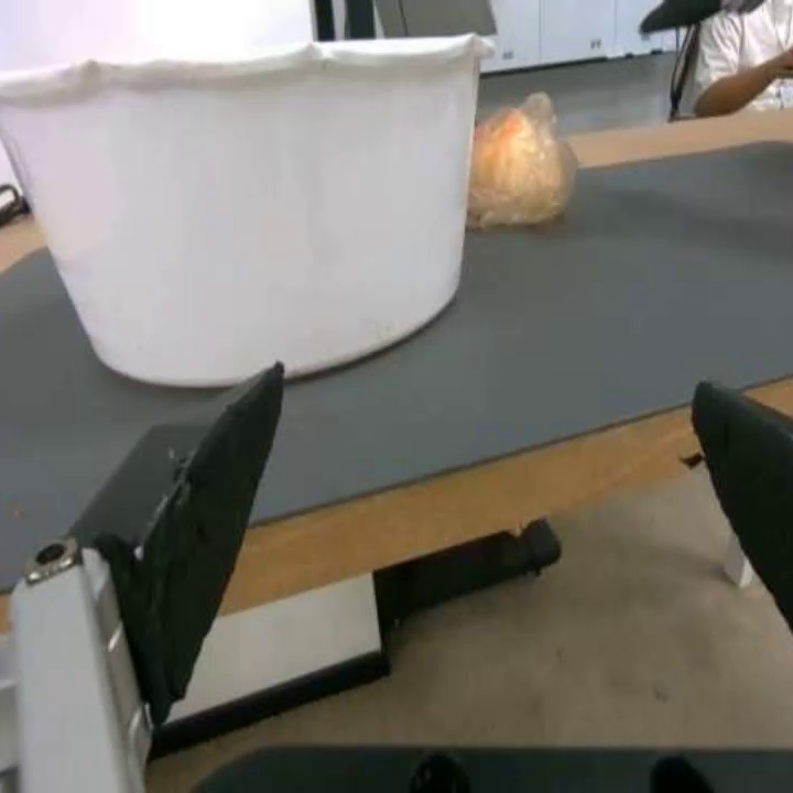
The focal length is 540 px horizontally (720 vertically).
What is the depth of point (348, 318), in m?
0.250
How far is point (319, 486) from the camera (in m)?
0.201
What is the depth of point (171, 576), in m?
0.088
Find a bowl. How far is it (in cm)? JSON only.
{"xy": [246, 209], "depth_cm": 21.1}
